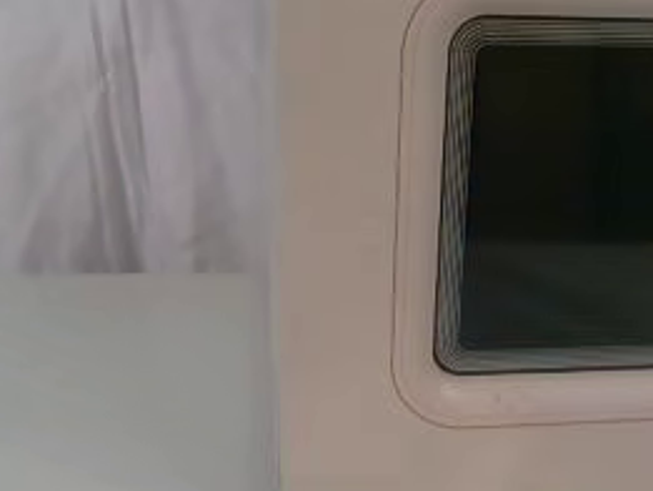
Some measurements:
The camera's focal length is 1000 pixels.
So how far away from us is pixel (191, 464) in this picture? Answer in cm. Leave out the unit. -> 43.6
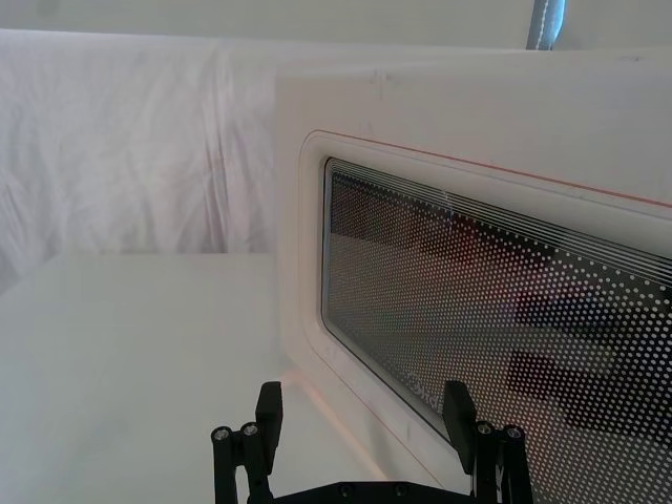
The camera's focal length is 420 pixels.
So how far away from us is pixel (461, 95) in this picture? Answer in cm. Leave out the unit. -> 16.5
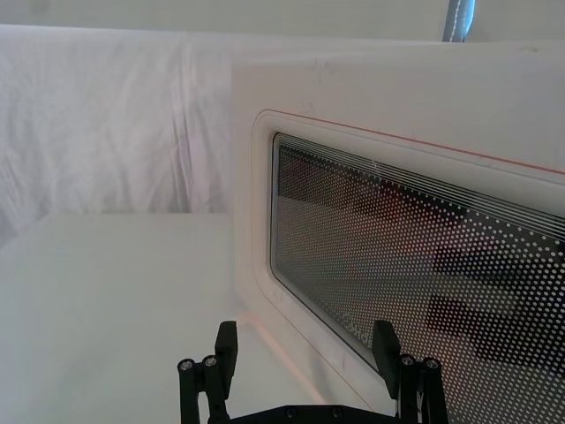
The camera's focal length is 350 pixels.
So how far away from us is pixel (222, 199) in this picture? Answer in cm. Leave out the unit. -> 69.1
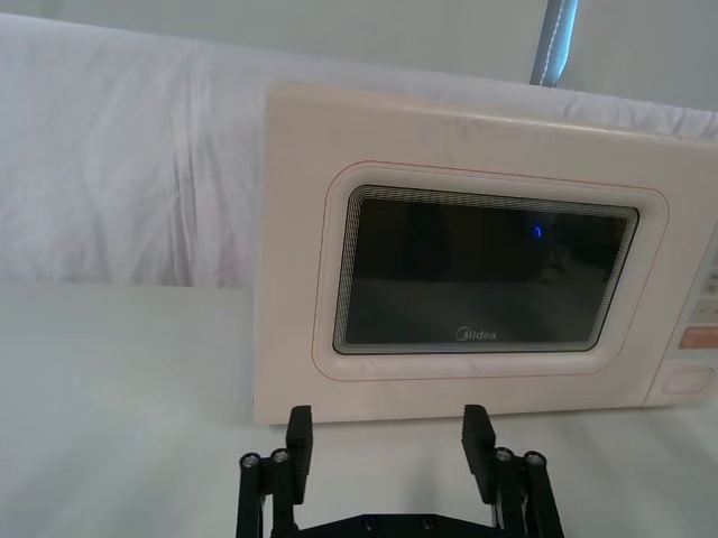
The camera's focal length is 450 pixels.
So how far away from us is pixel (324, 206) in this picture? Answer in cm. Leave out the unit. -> 27.3
